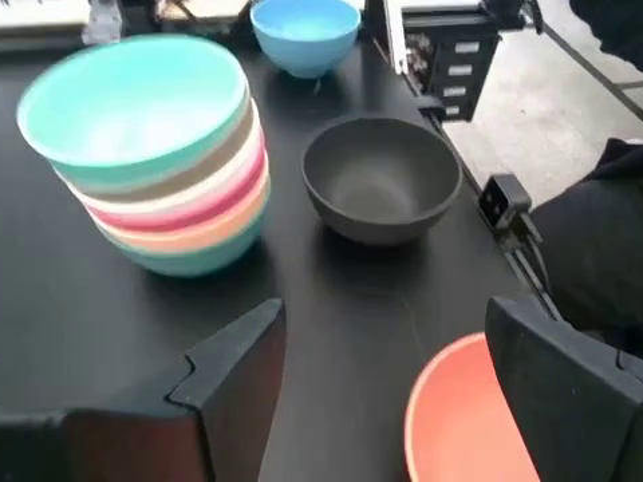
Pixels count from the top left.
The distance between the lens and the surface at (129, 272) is 41.4cm.
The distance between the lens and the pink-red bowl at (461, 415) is 30.3cm.
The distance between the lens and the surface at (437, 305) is 39.5cm.
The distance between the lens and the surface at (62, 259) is 42.3cm.
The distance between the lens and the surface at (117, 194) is 29.6cm.
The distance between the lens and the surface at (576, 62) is 247.8cm.
